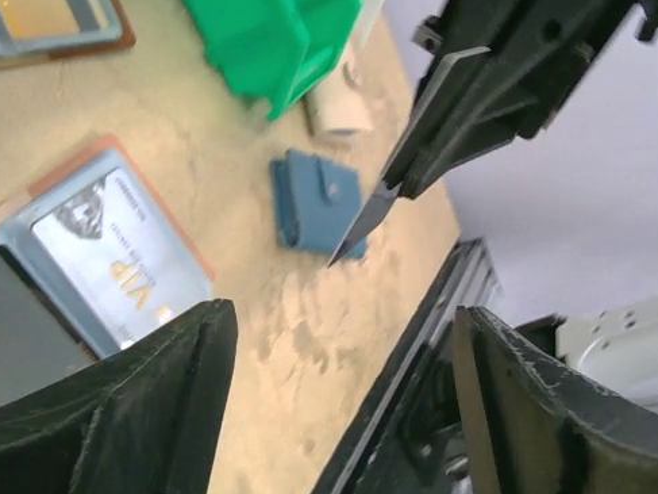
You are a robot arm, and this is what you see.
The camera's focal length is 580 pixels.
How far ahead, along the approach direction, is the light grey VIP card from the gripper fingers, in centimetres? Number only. 9.4
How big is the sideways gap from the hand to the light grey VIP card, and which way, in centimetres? left: 11.3
